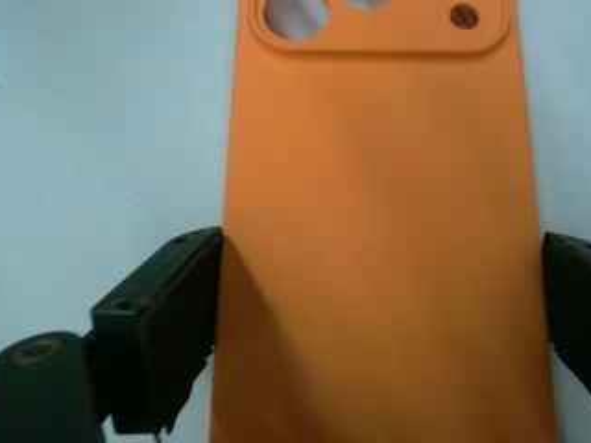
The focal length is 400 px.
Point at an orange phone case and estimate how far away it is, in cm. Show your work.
Position in the image: (385, 342)
Opposite edges: (224, 221), (536, 221)
Size in pixels = 536 - 224 = 312 px
Physical size ~ 6.4 cm
Depth = focal length * physical size / size in pixels = 400 * 6.4 / 312 = 8.2 cm
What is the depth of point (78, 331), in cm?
9.8
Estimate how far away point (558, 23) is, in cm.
11.7
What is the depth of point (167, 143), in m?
0.109
